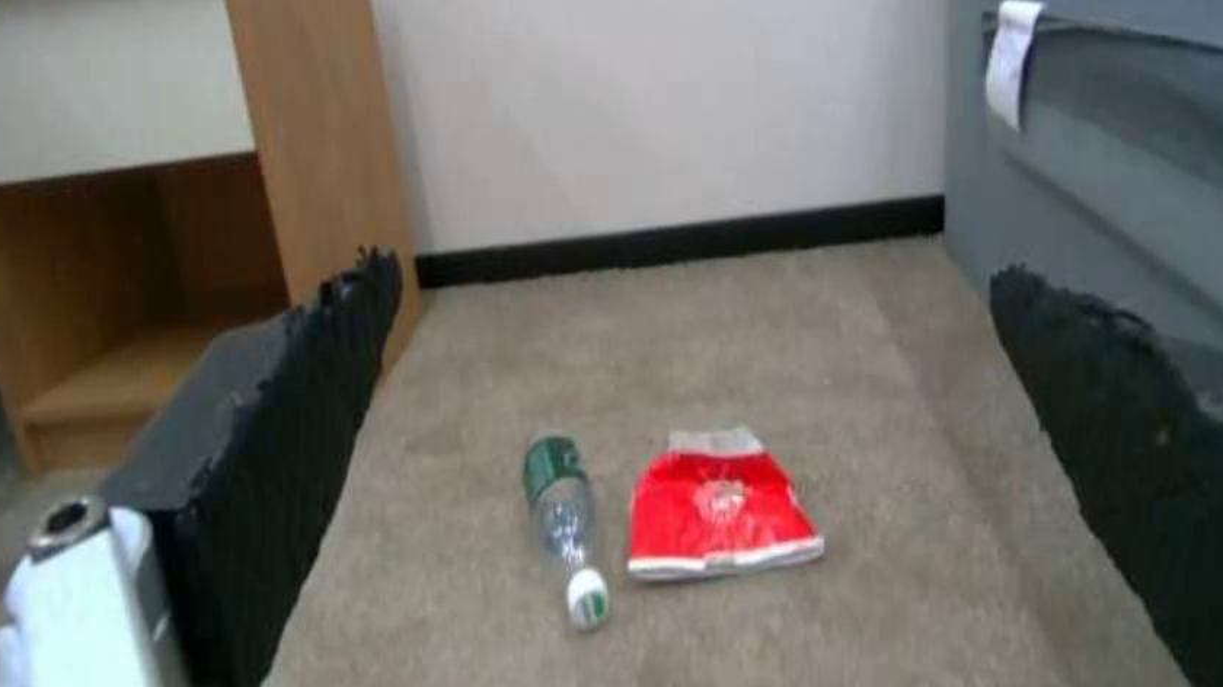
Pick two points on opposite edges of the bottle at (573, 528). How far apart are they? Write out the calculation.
Physical size ≈ 5.1 cm
Edges: (539, 539), (595, 522)
Size in the image = √((595 - 539)² + (539 - 522)²) = 59 px
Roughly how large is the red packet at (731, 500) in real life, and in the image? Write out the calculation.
Physical size ≈ 14.6 cm
Edges: (631, 510), (793, 494)
Size in the image = √((793 - 631)² + (510 - 494)²) = 163 px
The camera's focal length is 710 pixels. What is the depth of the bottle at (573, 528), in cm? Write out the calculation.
Distance from the camera = focal length · physical size / size in the image = 710 · 5.1 / 59 = 61.4 cm
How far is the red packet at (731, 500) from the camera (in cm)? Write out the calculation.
Distance from the camera = focal length · physical size / size in the image = 710 · 14.6 / 163 = 63.6 cm
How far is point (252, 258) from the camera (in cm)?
111.1
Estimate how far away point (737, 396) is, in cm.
82.7
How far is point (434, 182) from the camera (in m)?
1.16
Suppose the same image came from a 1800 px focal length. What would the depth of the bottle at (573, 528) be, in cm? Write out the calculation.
Distance from the camera = focal length · physical size / size in the image = 1800 · 5.1 / 59 = 155.6 cm
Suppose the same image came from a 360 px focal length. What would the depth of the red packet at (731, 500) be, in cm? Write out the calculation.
Distance from the camera = focal length · physical size / size in the image = 360 · 14.6 / 163 = 32.2 cm
